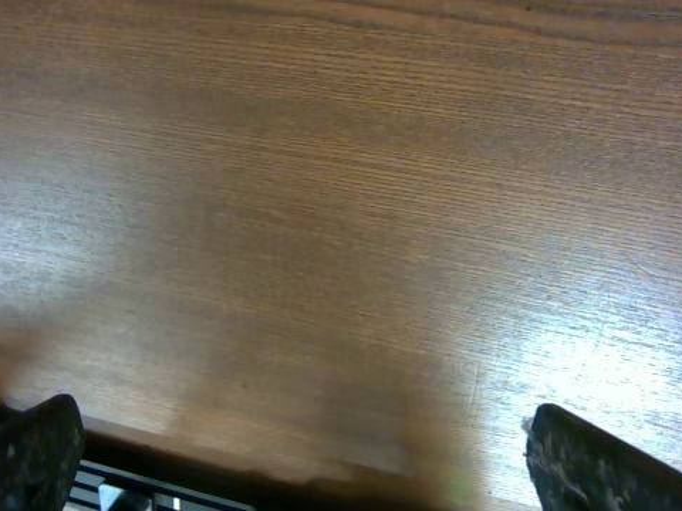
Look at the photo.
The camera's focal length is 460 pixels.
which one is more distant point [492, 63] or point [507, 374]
point [507, 374]
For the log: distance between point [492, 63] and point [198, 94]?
about 15.5 centimeters
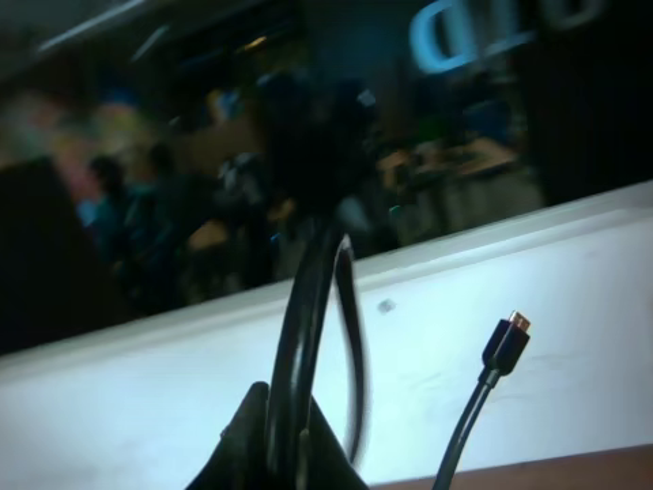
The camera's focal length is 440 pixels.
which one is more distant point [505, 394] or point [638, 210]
point [505, 394]
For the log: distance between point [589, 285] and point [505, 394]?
about 20.3 centimeters
